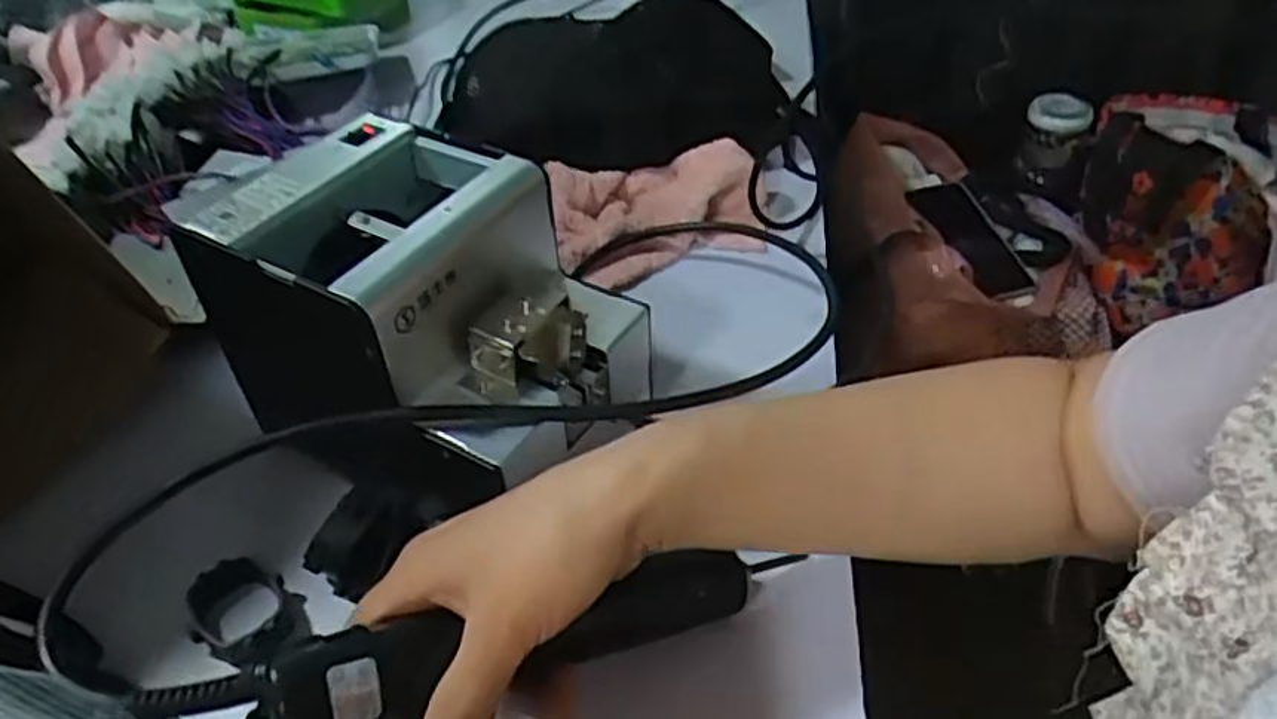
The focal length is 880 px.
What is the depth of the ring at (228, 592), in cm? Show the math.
Endpoints: (189, 614), (308, 615)
True size ≈ 5.5 cm
Size in the image = √((308 - 189)² + (615 - 614)²) = 119 px
Distance from the camera = focal length × true size / size in the image = 880 × 5.5 / 119 = 40.7 cm
